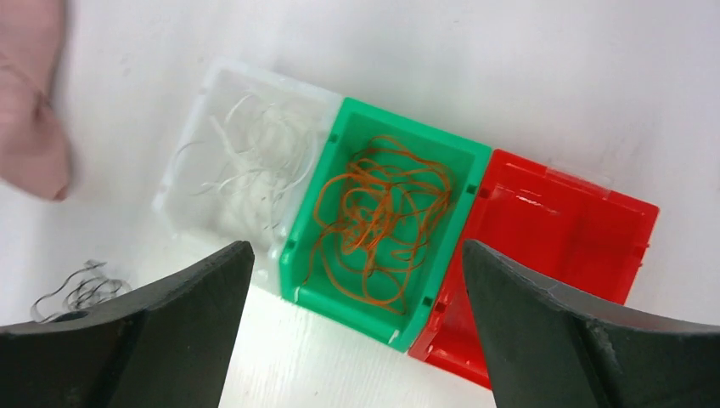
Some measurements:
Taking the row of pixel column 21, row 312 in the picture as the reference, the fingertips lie above it.
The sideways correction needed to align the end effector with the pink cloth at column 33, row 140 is 33.6 cm to the left.
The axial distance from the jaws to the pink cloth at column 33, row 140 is 21.0 cm.
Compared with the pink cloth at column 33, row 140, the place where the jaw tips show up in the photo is lower.
